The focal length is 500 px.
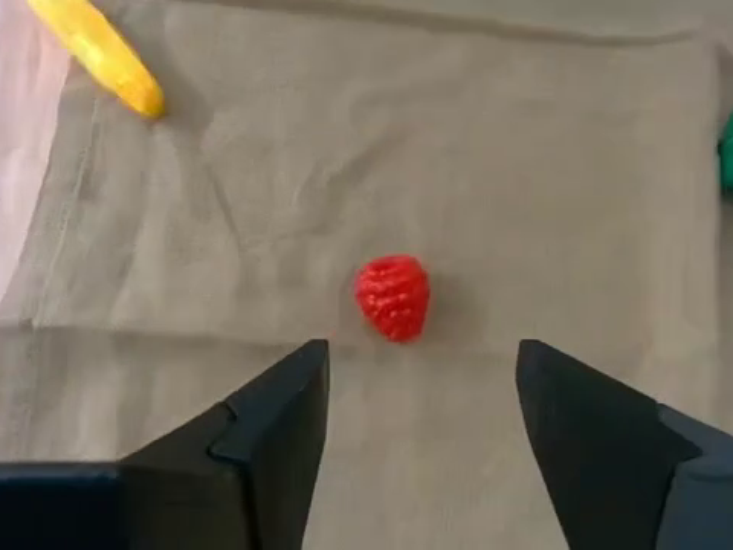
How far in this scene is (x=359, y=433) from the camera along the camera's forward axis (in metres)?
0.154

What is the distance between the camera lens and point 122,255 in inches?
6.18

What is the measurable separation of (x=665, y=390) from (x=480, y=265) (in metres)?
0.076

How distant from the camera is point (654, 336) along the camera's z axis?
164 mm

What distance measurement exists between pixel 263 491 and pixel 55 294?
0.124 m

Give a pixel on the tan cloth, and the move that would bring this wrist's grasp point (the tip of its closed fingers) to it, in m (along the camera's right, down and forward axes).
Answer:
(538, 182), offset (0.045, -0.052, 0.062)

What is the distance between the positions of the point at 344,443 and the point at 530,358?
0.077 metres

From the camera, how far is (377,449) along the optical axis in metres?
0.154

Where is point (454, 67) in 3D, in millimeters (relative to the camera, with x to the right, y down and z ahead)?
(32, -74, 176)

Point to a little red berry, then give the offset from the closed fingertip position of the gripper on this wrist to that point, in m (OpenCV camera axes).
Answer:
(396,298), offset (-0.006, -0.013, 0.039)

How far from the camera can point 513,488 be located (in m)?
0.155

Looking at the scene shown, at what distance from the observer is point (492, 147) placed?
0.172 meters

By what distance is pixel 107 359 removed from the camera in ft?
0.501

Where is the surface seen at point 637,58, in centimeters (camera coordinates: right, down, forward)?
(10.2, -8.1, 18.1)

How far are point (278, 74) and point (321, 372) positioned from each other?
12.0cm

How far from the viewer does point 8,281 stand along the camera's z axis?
6.12 inches
